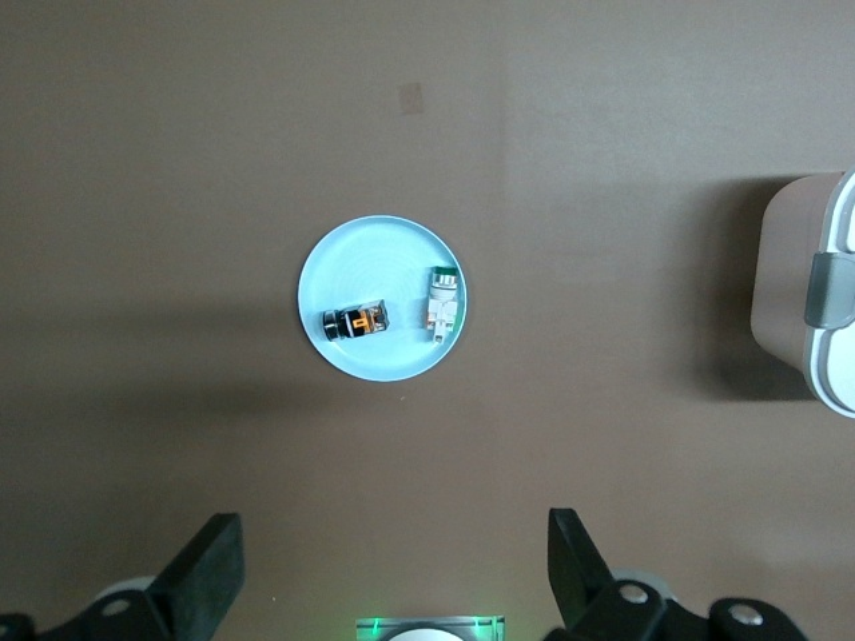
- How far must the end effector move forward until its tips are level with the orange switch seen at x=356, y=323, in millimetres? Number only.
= 403
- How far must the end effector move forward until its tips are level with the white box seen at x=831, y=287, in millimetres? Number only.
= 270
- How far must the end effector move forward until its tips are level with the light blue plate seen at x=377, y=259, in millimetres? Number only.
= 421
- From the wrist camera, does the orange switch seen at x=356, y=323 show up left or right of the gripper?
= left
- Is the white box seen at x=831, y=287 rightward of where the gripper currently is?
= yes
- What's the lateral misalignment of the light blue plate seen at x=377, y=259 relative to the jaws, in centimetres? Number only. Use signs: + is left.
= +5.1
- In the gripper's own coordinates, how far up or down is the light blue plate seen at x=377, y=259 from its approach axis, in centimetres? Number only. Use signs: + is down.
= -9.9
